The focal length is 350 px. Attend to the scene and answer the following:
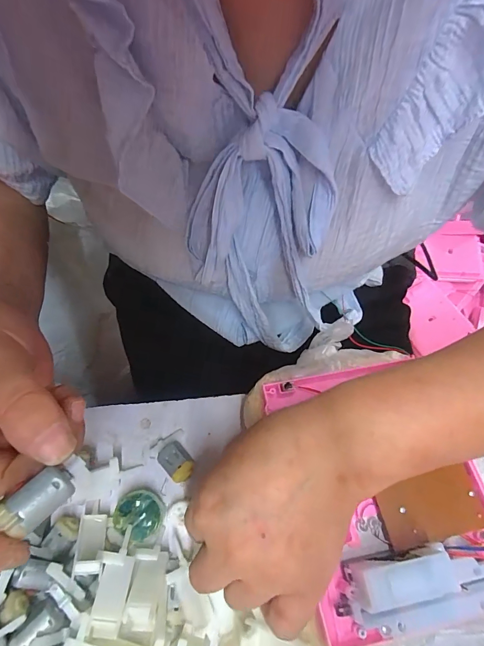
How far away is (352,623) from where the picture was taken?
19.8 cm

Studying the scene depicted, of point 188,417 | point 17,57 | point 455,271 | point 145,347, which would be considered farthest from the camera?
point 455,271

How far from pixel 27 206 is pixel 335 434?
305 mm

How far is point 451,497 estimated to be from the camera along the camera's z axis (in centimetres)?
23.3

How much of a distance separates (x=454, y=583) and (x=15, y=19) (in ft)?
1.162

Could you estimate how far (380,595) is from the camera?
179 mm

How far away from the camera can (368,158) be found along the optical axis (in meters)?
0.198

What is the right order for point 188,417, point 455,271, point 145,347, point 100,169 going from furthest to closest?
1. point 455,271
2. point 145,347
3. point 188,417
4. point 100,169

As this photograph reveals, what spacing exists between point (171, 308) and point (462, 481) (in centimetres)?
35.9

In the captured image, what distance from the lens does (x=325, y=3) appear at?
15.6cm

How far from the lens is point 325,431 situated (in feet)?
0.590

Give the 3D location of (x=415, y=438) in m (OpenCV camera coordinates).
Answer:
(0.085, 0.058, 0.172)

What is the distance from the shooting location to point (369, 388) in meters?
0.189

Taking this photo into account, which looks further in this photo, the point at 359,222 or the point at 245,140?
the point at 359,222

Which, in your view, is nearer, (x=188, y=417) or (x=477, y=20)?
(x=477, y=20)

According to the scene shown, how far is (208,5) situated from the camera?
15.4cm

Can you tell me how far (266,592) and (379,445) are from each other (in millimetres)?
95

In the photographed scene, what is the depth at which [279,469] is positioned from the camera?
0.173 metres

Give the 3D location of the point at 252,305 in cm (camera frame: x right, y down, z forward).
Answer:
(0.7, -1.2, 27.8)

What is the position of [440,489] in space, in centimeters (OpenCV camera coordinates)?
(13.5, 11.4, 23.5)

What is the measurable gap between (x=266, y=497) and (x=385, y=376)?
91 millimetres

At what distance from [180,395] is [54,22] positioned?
1.216ft

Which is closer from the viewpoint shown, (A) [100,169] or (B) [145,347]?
(A) [100,169]
